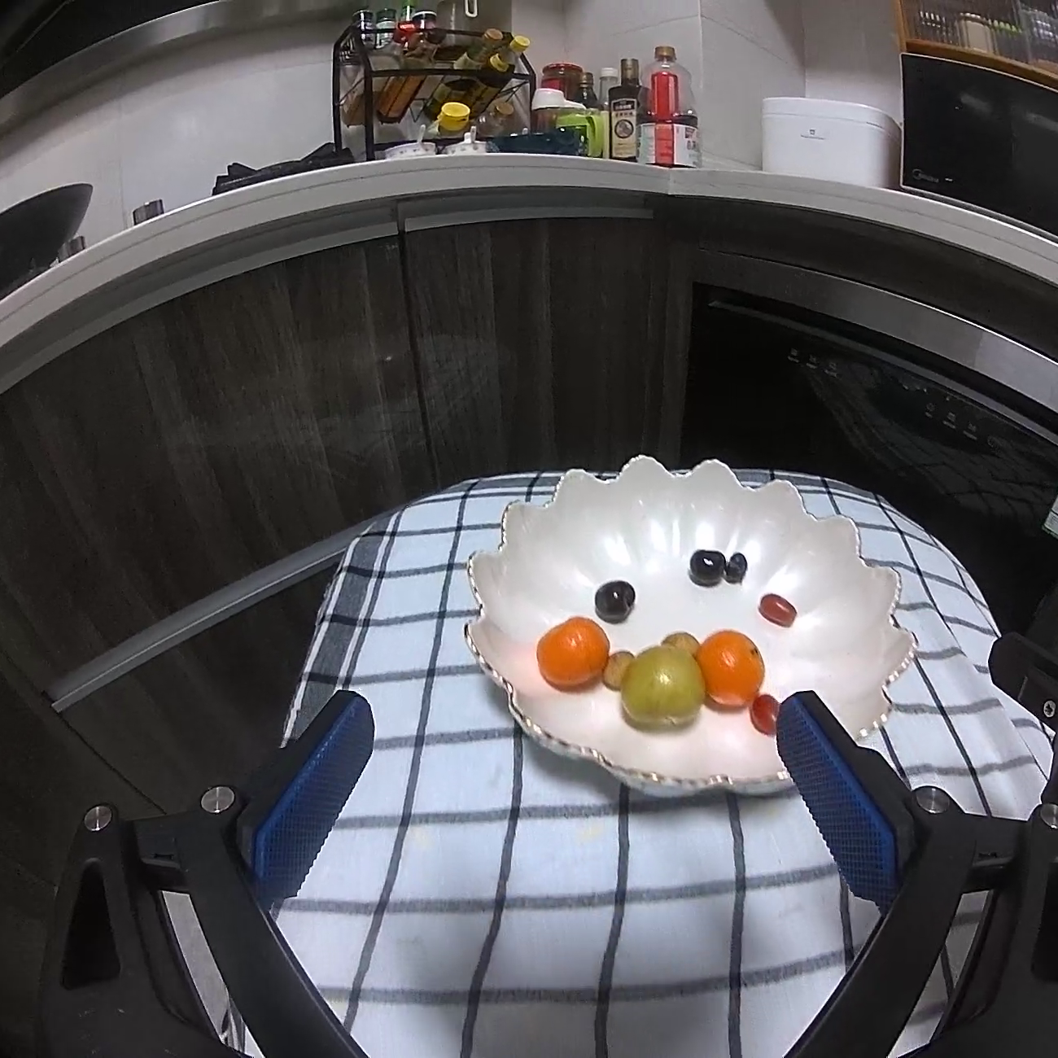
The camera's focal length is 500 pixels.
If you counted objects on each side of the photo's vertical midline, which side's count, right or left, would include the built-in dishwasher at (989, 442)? right
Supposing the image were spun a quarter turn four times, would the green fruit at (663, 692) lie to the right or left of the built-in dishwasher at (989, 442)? left
